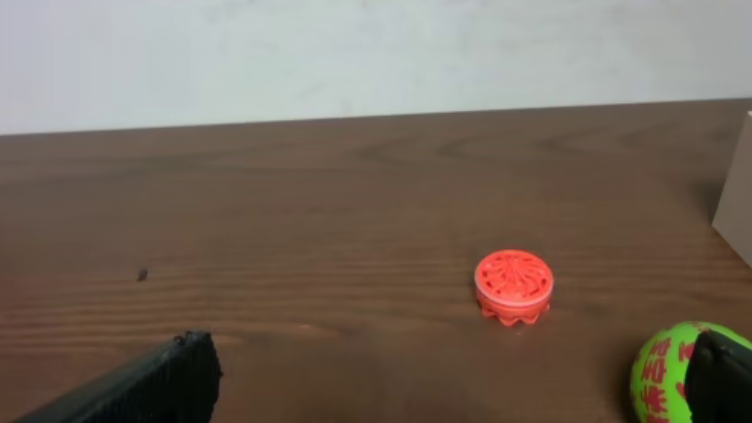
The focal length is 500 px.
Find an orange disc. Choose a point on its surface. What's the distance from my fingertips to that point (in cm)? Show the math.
Where the fingertips would meet: at (440, 358), depth: about 9.5 cm
Orange disc: at (512, 274), depth: about 33.2 cm
Forward = object depth - fingertip depth = 33.2 - 9.5 = 23.7 cm
Right of the fingertips: about 4.6 cm
Down from the fingertips: about 2.7 cm
Distance = sqrt(forward^2 + right^2 + down^2) = sqrt(23.7^2 + 4.6^2 + 2.7^2) = 24.3 cm
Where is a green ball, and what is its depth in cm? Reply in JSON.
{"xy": [658, 373], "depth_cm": 23.1}
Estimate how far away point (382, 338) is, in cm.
31.8
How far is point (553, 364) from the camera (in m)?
0.30
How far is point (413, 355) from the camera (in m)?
0.31
